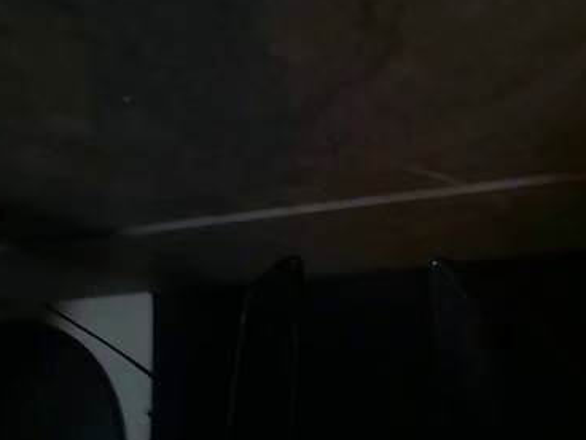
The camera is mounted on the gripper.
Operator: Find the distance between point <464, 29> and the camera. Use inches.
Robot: Approx. 7.3 inches.
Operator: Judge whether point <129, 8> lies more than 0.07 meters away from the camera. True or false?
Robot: True.
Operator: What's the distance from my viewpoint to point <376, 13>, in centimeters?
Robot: Approx. 17.4 centimeters.
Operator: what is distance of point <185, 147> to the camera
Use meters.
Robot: Approx. 0.283 meters.
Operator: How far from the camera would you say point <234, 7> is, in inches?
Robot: Approx. 6.7 inches.
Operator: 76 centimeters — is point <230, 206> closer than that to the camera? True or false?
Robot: True.
